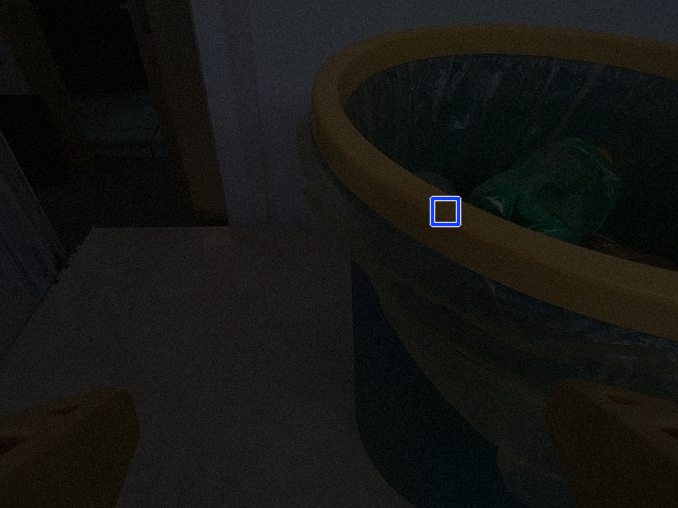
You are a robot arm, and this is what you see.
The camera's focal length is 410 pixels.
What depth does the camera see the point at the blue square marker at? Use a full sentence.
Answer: Measured from the camera, the point at the blue square marker is 12.2 centimetres away.
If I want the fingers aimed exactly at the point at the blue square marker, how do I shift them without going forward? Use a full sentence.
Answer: For the TCP to aim directly at the point at the blue square marker, the required in-plane correction is 3.2 centimetres right and 2.9 centimetres up.
